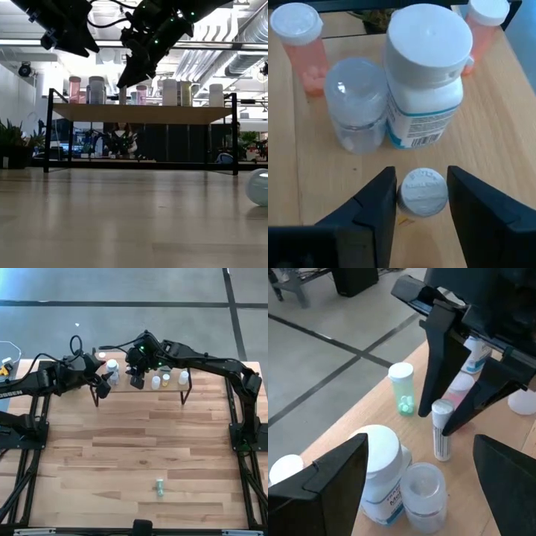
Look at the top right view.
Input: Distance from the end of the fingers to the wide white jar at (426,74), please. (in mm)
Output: 45
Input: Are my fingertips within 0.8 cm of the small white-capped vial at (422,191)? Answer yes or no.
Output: No.
